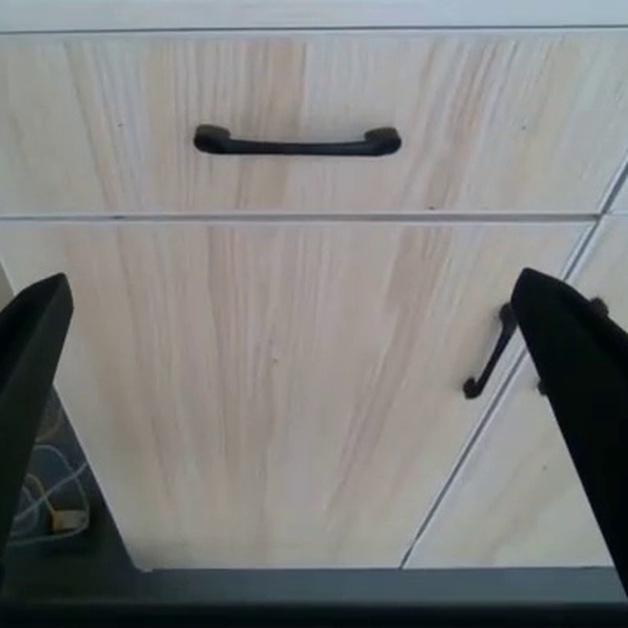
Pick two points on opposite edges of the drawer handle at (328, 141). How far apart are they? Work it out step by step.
Real size ≈ 13.1 cm
Edges: (194, 139), (401, 143)
Apparent size = √((401 − 194)² + (143 − 139)²) = 207 px
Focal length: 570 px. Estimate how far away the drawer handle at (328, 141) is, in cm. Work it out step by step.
Depth = focal length × real size ÷ apparent size = 570 × 13.1 ÷ 207 = 36.1 cm
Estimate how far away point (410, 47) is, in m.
0.33
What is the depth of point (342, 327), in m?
0.52
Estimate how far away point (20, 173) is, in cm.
37.9
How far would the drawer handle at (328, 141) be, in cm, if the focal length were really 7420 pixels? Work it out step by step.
Depth = focal length × real size ÷ apparent size = 7420 × 13.1 ÷ 207 = 469.6 cm
